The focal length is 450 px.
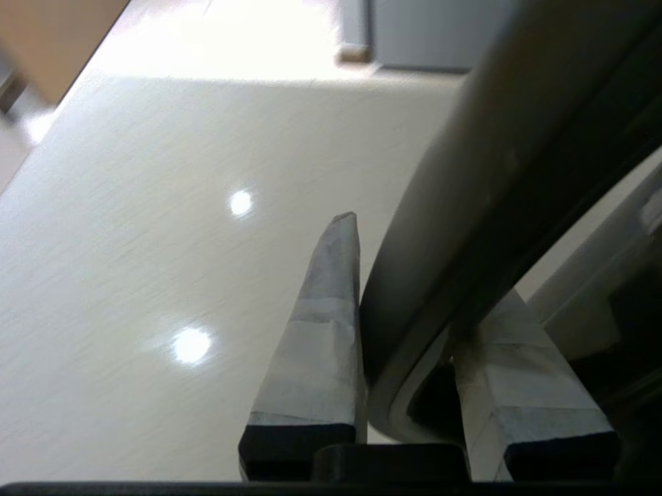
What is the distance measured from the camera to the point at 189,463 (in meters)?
0.302

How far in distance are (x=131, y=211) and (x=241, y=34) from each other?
2059mm

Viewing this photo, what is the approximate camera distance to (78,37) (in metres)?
2.060

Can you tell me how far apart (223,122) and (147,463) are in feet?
1.092

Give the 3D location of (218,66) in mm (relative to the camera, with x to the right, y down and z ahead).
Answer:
(-492, -799, 2012)

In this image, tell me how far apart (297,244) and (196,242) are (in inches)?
3.52

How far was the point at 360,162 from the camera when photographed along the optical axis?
0.436 meters

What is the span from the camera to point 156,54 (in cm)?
220.9

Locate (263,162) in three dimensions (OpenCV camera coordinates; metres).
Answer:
(-0.066, -0.085, 0.449)

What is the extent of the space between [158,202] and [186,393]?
0.190 m

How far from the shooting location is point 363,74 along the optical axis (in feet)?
5.882

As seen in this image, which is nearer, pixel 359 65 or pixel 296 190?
pixel 296 190

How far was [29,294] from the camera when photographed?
1.277 feet

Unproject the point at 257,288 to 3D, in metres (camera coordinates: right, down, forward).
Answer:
(-0.059, 0.034, 0.370)

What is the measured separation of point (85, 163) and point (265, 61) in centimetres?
179.5

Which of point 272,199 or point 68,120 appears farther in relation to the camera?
point 68,120

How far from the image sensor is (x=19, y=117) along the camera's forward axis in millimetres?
1888

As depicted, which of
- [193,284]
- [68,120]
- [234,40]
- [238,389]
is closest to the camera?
[238,389]

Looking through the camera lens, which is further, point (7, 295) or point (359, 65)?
point (359, 65)

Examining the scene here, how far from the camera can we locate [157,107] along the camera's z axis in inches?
20.13

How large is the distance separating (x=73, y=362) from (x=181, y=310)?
8.7 cm

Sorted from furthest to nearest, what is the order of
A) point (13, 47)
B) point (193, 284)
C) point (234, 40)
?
1. point (234, 40)
2. point (13, 47)
3. point (193, 284)

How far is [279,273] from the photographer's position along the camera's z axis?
14.83 inches
